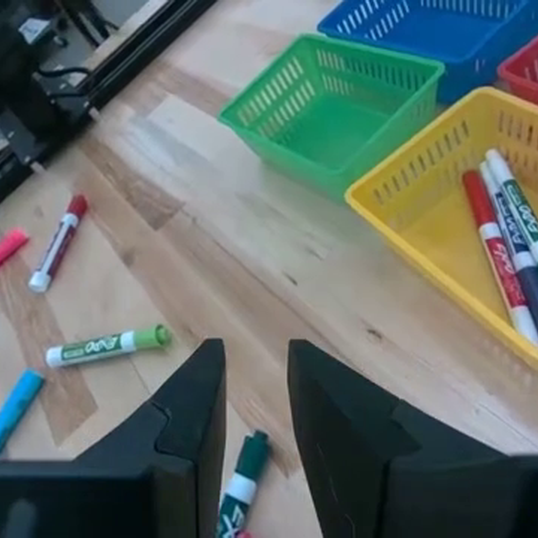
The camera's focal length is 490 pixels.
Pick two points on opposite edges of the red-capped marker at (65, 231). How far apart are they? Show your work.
True span ≈ 12.2 cm
Opposite edges: (34, 292), (83, 197)
Span in pixels = √((83 − 34)² + (292 − 197)²) = 107 px
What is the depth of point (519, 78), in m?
0.294
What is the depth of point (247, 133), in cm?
39.7
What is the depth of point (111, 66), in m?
0.699
